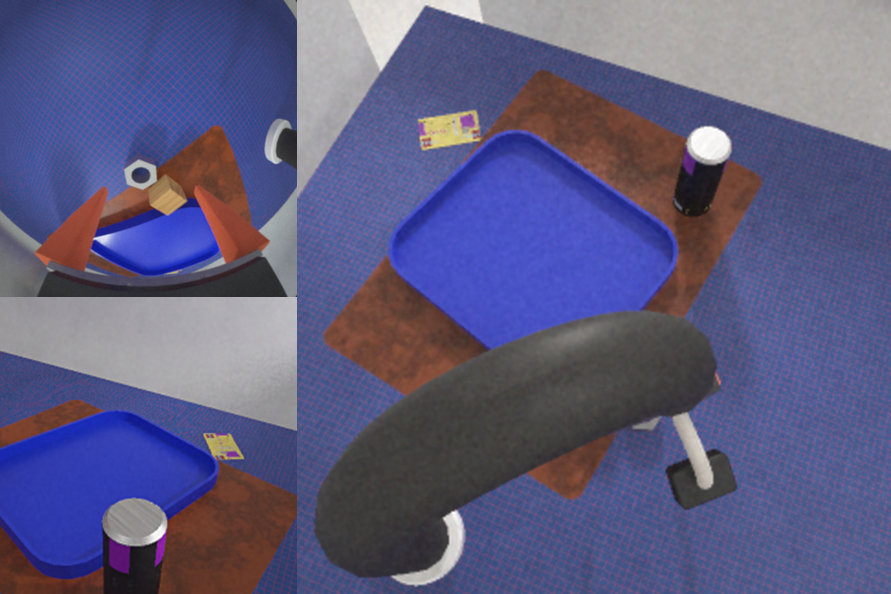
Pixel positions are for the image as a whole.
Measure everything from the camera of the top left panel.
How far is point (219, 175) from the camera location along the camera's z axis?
19.7 cm

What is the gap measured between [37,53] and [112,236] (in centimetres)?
36.2

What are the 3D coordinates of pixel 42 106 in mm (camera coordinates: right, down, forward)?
(-150, -60, 140)

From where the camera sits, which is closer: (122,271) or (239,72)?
(239,72)

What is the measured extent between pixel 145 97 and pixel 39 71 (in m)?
0.16

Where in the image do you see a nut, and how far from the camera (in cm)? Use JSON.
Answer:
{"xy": [140, 179], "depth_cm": 17.6}

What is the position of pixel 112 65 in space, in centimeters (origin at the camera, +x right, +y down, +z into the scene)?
(-4.2, -10.0, 13.3)

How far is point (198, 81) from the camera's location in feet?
0.48

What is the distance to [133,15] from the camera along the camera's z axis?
10.9cm

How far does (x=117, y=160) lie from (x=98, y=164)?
0.03 metres

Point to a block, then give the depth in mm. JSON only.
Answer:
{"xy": [166, 195], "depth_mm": 157}

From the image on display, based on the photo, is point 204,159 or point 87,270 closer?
point 204,159

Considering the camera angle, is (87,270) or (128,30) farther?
(87,270)

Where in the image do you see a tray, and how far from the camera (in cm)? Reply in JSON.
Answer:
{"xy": [158, 241], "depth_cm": 24.6}

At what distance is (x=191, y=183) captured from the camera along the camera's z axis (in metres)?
0.20

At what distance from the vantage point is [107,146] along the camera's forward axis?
0.17 meters

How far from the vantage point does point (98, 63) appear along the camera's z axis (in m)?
0.13

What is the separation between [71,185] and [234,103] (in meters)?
0.28

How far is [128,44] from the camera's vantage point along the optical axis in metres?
0.12

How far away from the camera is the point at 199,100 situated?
6.10 inches
